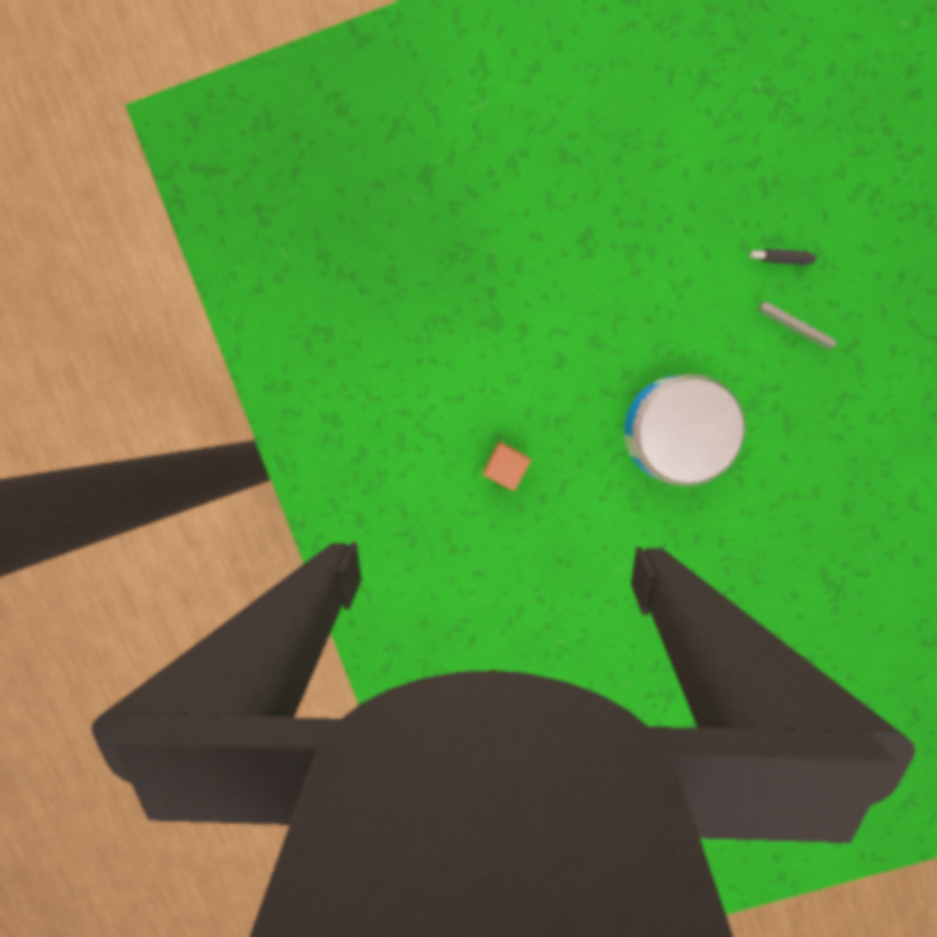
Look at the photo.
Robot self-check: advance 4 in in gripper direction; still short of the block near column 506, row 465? yes
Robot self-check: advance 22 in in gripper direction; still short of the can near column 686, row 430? no
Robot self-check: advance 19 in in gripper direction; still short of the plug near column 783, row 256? no
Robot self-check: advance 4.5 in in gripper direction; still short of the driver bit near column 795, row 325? yes
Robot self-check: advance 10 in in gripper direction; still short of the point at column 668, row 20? yes
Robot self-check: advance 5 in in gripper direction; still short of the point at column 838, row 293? yes
